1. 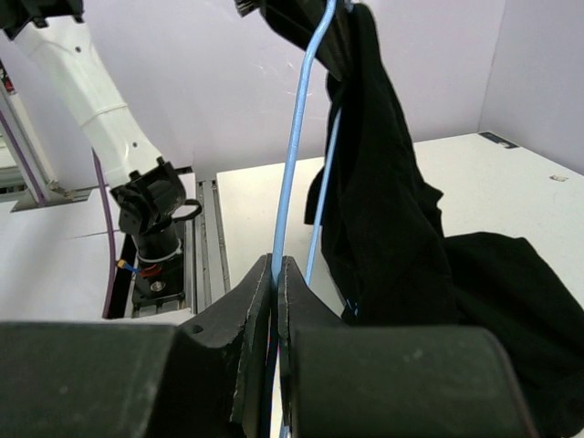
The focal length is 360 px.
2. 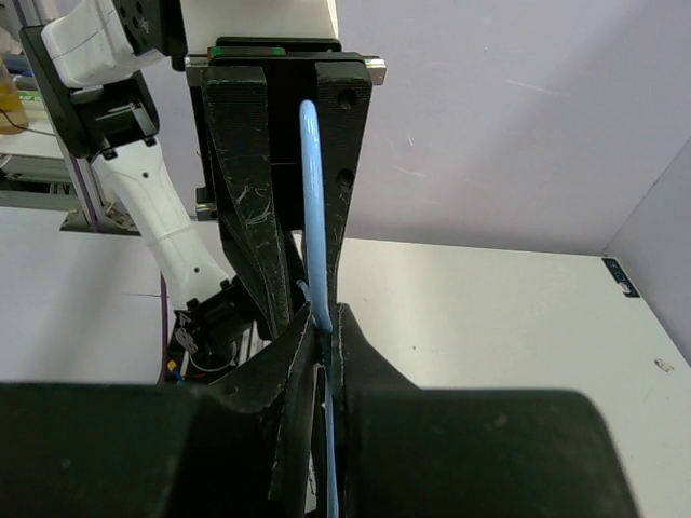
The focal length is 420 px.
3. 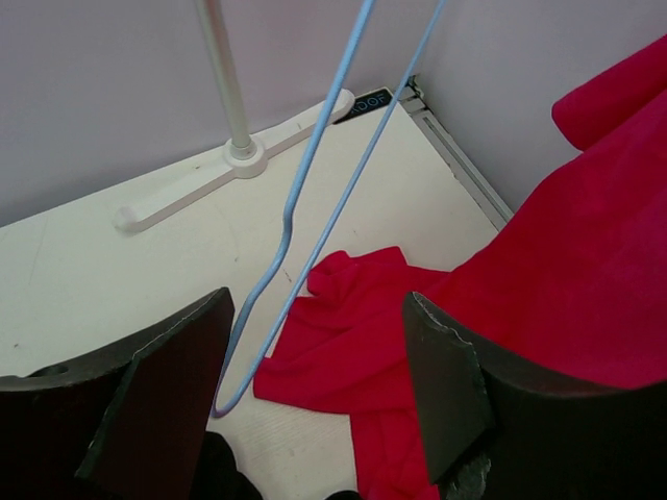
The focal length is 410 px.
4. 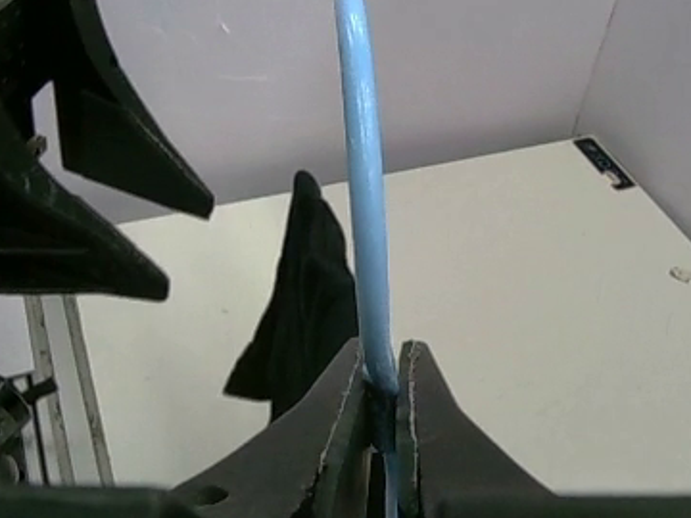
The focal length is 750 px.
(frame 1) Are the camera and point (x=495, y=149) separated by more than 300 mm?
Yes

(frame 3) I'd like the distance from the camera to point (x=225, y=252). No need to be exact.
Roughly 521 mm

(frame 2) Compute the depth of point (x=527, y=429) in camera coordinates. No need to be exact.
Roughly 32 mm

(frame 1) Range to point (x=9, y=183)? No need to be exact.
Roughly 811 mm

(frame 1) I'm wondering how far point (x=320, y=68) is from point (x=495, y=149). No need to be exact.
Roughly 441 mm

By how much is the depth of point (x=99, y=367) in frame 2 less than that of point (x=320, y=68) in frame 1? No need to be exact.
181 mm

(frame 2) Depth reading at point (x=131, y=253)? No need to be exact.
Roughly 741 mm

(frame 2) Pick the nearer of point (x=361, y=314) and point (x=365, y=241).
Point (x=361, y=314)

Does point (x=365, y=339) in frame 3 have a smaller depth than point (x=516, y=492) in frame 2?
No

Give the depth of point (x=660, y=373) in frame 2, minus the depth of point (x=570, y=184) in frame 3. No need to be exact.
393 mm

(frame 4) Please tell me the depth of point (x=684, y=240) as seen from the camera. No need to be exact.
Roughly 900 mm

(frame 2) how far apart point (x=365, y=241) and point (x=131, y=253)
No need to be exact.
Roughly 429 mm

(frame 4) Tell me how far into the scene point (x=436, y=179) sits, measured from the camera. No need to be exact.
Roughly 947 mm

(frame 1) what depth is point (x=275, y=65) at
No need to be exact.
Roughly 745 mm

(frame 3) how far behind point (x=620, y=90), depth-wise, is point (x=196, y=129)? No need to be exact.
Roughly 277 mm

